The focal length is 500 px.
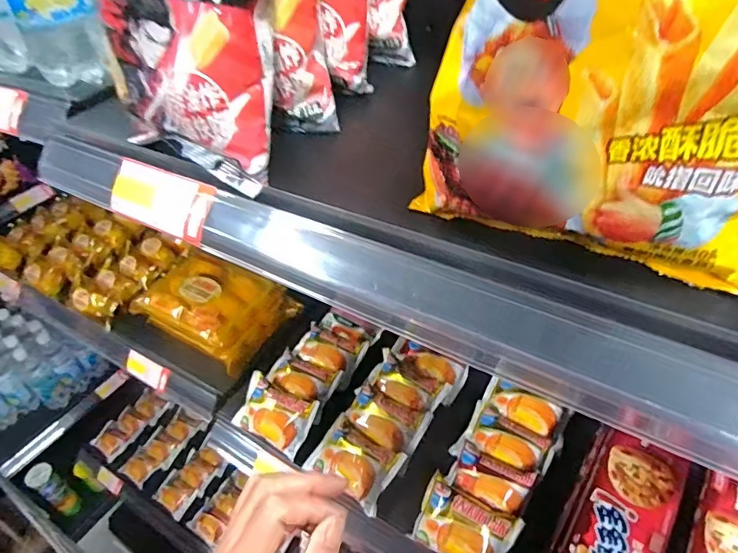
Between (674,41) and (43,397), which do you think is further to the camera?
(43,397)

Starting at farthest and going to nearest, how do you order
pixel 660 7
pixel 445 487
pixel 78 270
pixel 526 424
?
pixel 78 270, pixel 526 424, pixel 445 487, pixel 660 7

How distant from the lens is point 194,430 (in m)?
1.29

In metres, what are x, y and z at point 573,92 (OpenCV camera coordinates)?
(0.070, -0.063, 0.174)

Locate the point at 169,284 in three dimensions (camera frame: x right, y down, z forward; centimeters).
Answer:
(-31.0, 1.3, 76.8)

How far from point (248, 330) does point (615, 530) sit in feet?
1.68

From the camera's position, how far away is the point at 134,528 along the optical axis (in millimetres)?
1528

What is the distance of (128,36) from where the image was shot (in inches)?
11.05

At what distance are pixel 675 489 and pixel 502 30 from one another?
42.9 cm

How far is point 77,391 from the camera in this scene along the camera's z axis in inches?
56.23

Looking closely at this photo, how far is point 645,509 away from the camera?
0.42 meters

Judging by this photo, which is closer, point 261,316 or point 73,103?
point 73,103

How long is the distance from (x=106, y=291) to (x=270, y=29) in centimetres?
67.9

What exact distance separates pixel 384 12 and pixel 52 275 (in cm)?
78.6

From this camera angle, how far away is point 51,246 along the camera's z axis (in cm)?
97.1

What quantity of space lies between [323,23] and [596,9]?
22.5 centimetres

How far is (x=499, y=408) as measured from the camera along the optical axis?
61.1 cm

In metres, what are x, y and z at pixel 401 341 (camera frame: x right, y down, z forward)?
(0.045, 0.093, 0.711)

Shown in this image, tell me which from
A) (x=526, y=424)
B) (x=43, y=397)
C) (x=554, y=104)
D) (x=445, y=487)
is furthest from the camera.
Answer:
(x=43, y=397)

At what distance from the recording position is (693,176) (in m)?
0.17

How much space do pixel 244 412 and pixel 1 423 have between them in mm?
1084

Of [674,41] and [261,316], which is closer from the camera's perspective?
[674,41]

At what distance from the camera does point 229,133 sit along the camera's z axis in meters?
0.28
